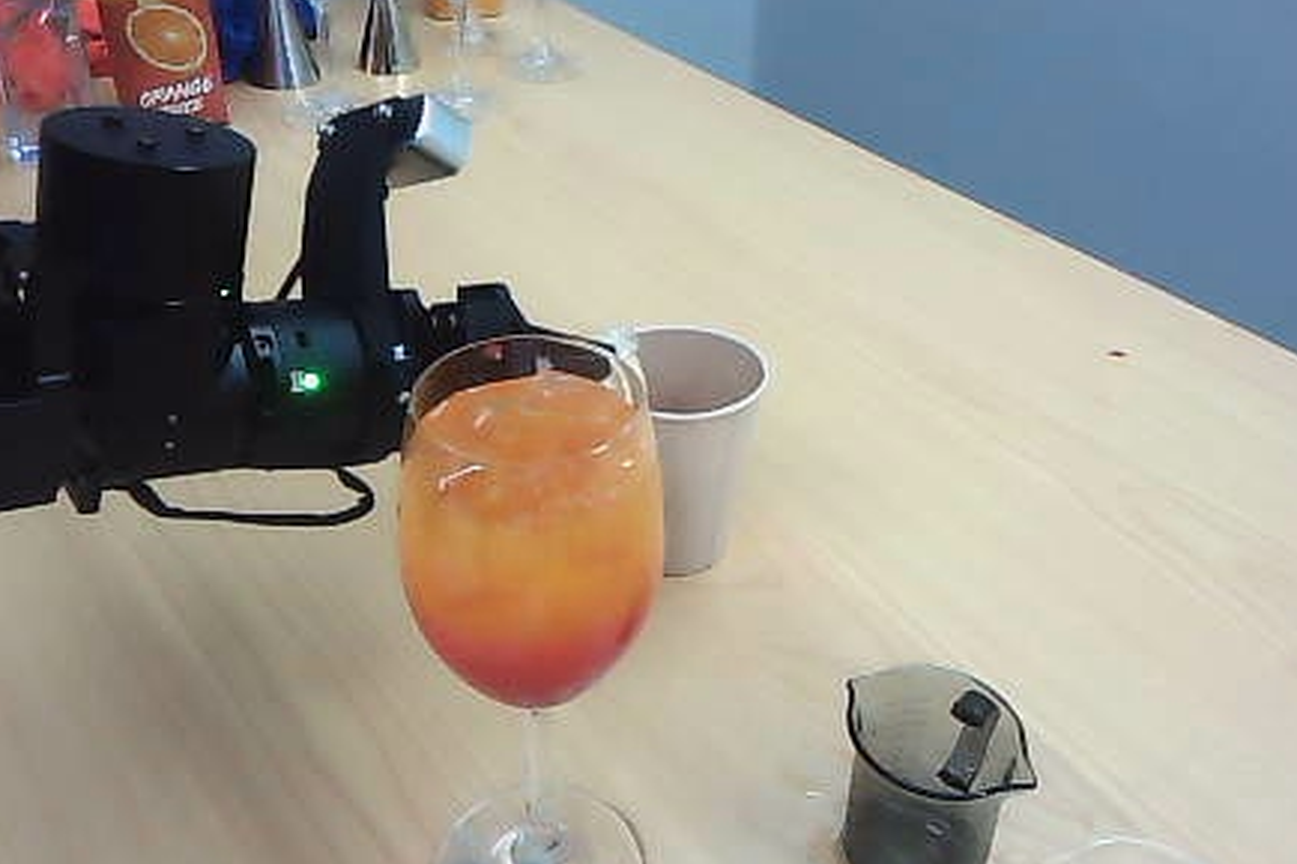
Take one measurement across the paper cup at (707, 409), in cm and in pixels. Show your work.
Actual size ≈ 9.2 cm
Edges: (693, 327), (728, 530)
Size in pixels = √((728 - 693)² + (530 - 327)²) = 206 px
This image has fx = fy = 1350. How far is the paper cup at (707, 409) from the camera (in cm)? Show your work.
Distance = focal length × actual size / size in pixels = 1350 × 9.2 / 206 = 60.3 cm
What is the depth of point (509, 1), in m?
1.298
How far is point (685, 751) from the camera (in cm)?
52.2
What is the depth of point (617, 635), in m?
0.383
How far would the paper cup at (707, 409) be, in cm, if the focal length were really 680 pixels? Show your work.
Distance = focal length × actual size / size in pixels = 680 × 9.2 / 206 = 30.4 cm
